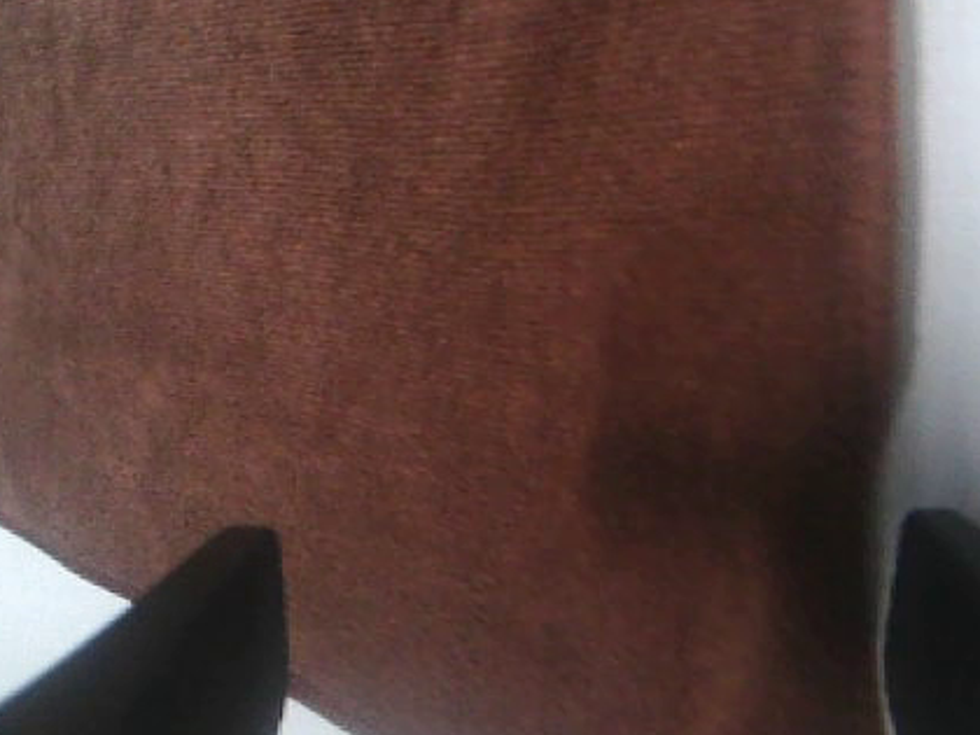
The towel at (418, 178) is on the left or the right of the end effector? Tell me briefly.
The towel at (418, 178) lies to the gripper's left.
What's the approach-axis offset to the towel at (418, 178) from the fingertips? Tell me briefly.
Measured along the approach axis, the fingertips are short of the towel at (418, 178) by 62mm.
